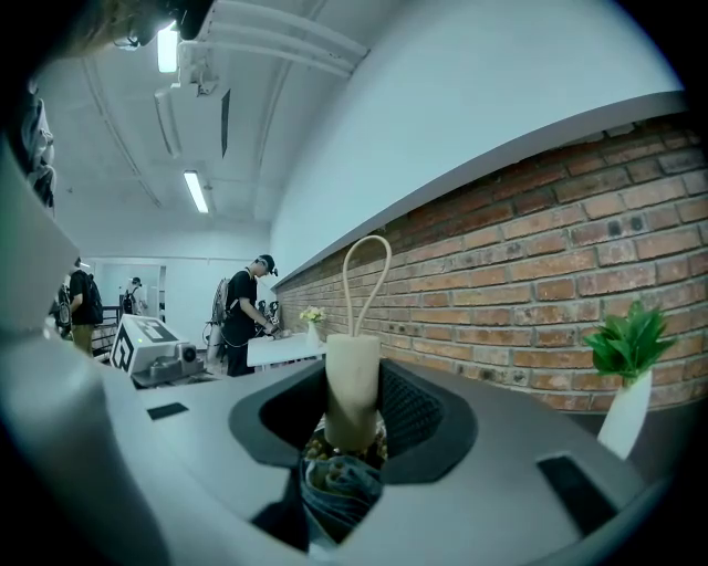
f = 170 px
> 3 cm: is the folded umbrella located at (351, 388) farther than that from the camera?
Yes
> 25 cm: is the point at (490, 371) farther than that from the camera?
Yes
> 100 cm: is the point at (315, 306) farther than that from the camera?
Yes
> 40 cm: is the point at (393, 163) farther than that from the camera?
Yes
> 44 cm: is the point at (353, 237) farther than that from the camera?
Yes
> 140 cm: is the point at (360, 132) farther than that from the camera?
No
